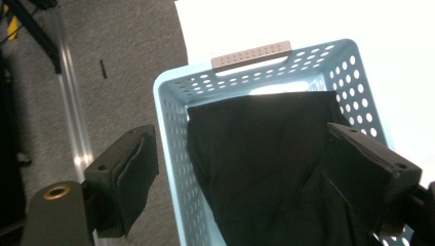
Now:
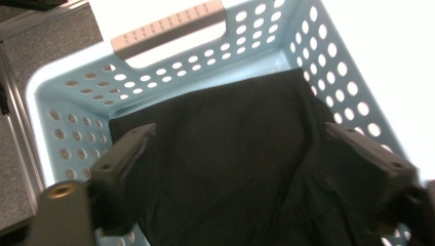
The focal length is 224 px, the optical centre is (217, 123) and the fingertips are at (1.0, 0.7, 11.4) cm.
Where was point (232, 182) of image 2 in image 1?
[270, 165]
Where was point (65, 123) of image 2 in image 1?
[168, 108]
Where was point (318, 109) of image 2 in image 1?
[341, 121]
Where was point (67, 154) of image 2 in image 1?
[170, 130]
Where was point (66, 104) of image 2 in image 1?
[169, 94]
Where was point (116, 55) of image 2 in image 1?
[213, 70]
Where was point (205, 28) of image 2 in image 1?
[274, 58]
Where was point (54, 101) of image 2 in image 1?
[165, 93]
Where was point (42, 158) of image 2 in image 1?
[162, 132]
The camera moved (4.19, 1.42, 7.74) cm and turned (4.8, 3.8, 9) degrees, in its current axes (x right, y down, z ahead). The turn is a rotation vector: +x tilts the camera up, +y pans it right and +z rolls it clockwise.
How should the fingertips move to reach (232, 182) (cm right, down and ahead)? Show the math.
Match in image 1: (270, 165)
Lens distortion: small
Corrected for the turn = (270, 165) rotated by (-4.8, -3.8, -9) degrees = (263, 176)
Parallax in x = 263 − 232 = 31 px
Pixels from centre = 263 − 217 = 46 px
Depth = (focal length × move right − pixels from centre × move ahead) / parallax = (224 × 4.19 − 46 × 7.74) / 31 = (938.56 − 356.04) / 31 = 582.52 / 31 = 18.8 cm
Right of the camera = (x − centre x) × depth / focal length = (232 − 217) × 18.8 / 224 = 1.3 cm
Down from the camera = (y − centre y) × depth / focal length = (182 − 123) × 18.8 / 224 = 5.0 cm
Offset = (right, down, depth) − fingertips = (1.3, 5.0, 18.8) − (1.0, 0.7, 11.4) = (0.3, 4.3, 7.4) cm
Between the fingers? no
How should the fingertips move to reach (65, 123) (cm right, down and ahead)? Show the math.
Match in image 1: (168, 108)
Lens distortion: small
Corrected for the turn = (168, 108) rotated by (-4.8, -3.8, -9) degrees = (152, 136)
Parallax in x = 152 − 65 = 87 px
Pixels from centre = 152 − 217 = -65 px
Depth = (focal length × move right − pixels from centre × move ahead) / parallax = (224 × 4.19 − (-65) × 7.74) / 87 = (938.56 − (-503.1)) / 87 = 1441.66 / 87 = 16.6 cm
Right of the camera ≈ -11.5 cm
Down from the camera ≈ 0.0 cm
Offset = (right, down, depth) − fingertips = (-11.5, 0.0, 16.6) − (1.0, 0.7, 11.4) = (-12.5, -0.7, 5.2) cm
Between the fingers? no
